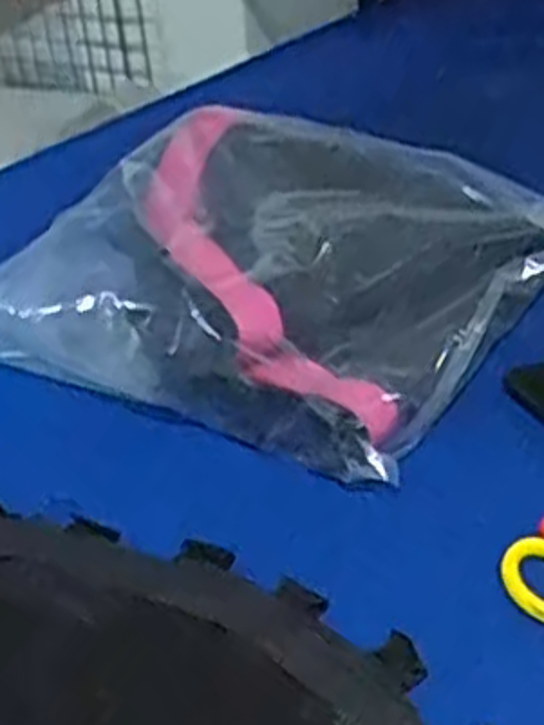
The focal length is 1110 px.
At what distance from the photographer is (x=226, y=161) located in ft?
3.178

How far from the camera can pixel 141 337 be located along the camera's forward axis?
0.803m

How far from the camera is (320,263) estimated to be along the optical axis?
0.832 metres

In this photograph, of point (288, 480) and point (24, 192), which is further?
point (24, 192)

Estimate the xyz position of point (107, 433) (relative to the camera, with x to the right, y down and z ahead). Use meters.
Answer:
(-0.121, 0.053, 0.828)

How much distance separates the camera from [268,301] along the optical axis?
2.592ft

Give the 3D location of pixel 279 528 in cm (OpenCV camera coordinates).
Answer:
(0.5, 11.6, 76.7)

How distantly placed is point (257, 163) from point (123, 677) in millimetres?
496

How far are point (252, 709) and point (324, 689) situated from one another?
0.039 m

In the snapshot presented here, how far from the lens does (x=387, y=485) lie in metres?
0.710

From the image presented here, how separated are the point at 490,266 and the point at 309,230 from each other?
0.157 meters

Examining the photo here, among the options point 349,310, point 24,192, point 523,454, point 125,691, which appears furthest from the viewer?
point 24,192

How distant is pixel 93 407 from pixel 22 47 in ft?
5.803

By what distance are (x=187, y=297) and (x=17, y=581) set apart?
232 mm

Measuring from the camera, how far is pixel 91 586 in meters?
0.662

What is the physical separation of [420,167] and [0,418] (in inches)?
16.36

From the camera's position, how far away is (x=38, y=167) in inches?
39.61

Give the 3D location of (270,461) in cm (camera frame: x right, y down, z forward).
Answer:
(-0.1, 6.8, 76.0)

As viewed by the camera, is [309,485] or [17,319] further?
[17,319]

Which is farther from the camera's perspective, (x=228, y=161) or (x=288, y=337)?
(x=228, y=161)

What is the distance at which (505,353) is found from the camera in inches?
32.25

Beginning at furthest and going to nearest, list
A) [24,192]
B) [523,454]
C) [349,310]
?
[24,192] > [349,310] > [523,454]

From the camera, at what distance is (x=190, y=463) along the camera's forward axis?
0.798 m
